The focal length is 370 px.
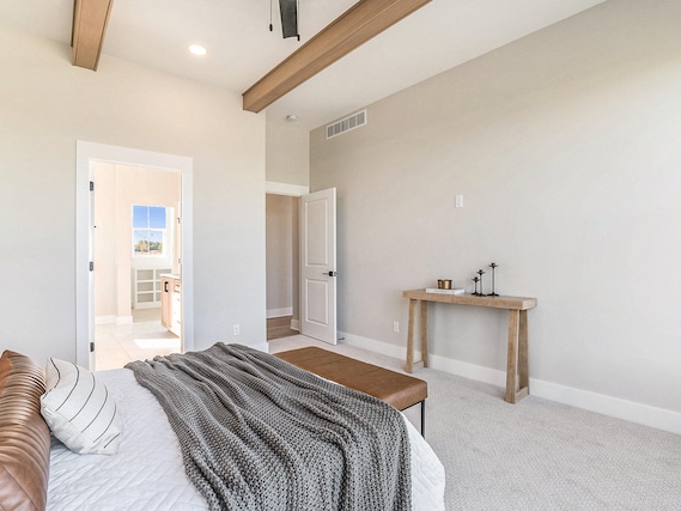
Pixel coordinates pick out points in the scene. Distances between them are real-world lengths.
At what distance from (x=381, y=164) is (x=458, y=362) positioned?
235 centimetres

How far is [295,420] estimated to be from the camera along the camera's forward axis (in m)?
1.33

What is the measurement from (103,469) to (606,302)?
3136 mm

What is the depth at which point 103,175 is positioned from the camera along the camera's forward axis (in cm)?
620

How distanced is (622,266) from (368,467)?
2.47 meters

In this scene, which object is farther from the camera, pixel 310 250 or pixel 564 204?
pixel 310 250

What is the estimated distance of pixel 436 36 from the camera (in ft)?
10.1

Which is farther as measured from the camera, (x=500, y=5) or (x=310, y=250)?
(x=310, y=250)

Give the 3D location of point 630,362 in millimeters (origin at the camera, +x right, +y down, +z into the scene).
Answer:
(2052, 755, 2635)

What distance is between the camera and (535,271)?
3.10 metres

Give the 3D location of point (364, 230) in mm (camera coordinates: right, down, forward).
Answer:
(297, -314, 4633)

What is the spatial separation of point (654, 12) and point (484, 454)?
3105 millimetres

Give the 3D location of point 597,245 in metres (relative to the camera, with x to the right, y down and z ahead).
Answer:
(1.91, -0.07, 2.77)

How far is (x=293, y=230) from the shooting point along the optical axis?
6.56m

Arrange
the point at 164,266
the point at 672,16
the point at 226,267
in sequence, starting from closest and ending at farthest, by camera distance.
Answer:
the point at 672,16
the point at 226,267
the point at 164,266

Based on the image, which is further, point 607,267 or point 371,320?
point 371,320

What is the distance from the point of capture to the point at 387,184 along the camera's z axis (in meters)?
4.33

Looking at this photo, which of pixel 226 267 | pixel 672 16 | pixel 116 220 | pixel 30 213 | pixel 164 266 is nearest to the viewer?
pixel 672 16

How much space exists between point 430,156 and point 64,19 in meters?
3.30

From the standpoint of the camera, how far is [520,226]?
3.19 metres

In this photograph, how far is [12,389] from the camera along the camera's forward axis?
3.82 ft

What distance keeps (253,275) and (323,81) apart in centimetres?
224

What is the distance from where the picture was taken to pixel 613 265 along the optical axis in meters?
2.70
